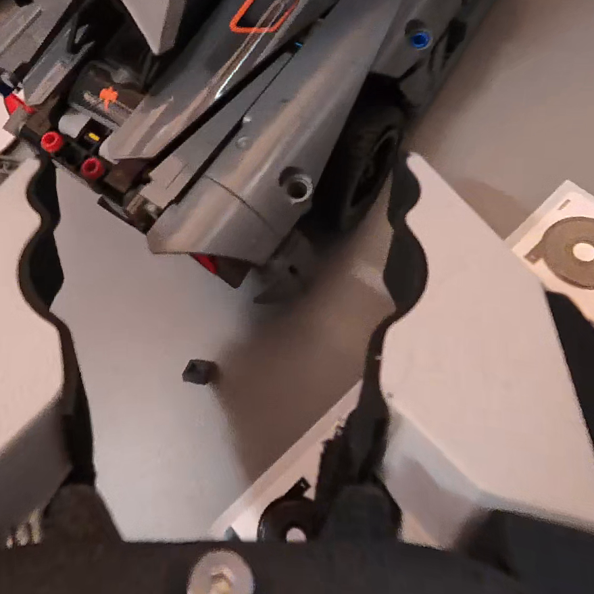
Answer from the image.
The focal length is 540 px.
Is the point at (511, 43) nearer the camera than the dark grey lego car at (286, 65), or is it the reverse? the dark grey lego car at (286, 65)
Quick one: depth of the grey side panel at (5, 44)? roughly 0.136 meters
checking depth order, the point at (201, 280) or the point at (432, 486) nearer the camera? the point at (432, 486)
How far does the camera sit from the point at (452, 316)? roughly 0.088 meters
